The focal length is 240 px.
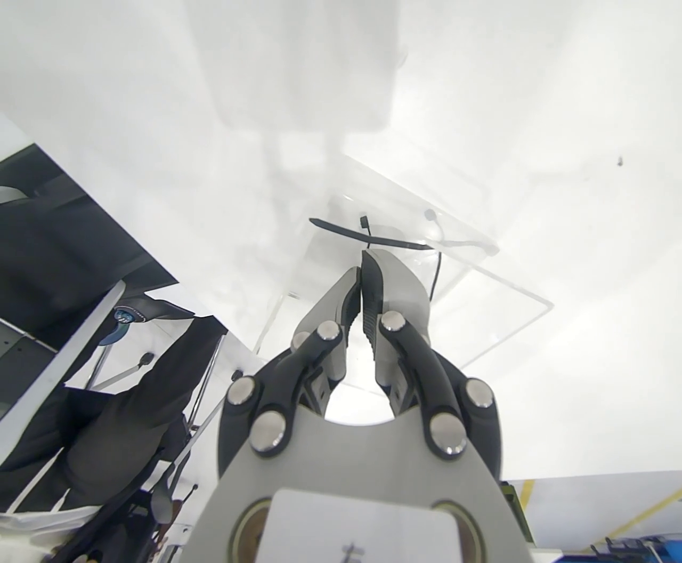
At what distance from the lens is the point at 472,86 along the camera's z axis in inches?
3.39

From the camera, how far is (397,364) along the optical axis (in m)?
0.08

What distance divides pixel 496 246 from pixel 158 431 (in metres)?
0.97

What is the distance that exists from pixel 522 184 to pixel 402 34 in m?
0.08

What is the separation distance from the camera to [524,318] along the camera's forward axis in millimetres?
155

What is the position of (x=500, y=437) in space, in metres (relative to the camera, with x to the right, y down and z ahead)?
(0.036, 0.045, 0.061)

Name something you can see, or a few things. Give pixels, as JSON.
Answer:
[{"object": "thin black zip tie", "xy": [367, 239]}, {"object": "clear acrylic stand", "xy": [479, 298]}]

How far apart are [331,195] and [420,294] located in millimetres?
60

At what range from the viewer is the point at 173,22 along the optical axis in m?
0.08

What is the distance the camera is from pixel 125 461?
2.129 feet

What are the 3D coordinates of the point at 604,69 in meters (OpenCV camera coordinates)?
(0.084, -0.068, 0.082)

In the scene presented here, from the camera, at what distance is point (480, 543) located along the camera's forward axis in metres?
0.04

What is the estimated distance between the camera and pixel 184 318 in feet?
2.19

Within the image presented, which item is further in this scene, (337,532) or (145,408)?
(145,408)

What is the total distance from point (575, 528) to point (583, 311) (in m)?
5.04

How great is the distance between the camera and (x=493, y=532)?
0.04 meters

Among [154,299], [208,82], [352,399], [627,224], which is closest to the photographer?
[208,82]

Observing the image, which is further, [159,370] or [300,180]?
[159,370]
